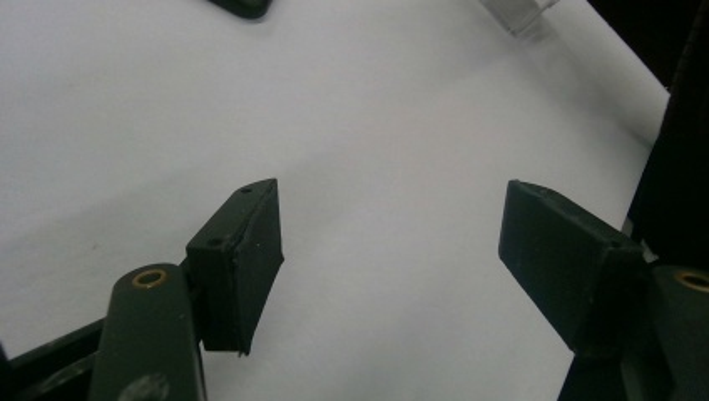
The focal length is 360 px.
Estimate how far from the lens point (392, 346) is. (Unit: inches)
It's 6.2 inches away.
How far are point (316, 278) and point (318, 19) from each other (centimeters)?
approx 15.9 centimeters
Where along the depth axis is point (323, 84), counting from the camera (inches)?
Looks like 7.9 inches.
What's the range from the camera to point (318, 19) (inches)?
Around 8.7 inches.
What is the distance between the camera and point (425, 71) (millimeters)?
Roughly 249 millimeters from the viewpoint.
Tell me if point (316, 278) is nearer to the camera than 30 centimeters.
Yep.
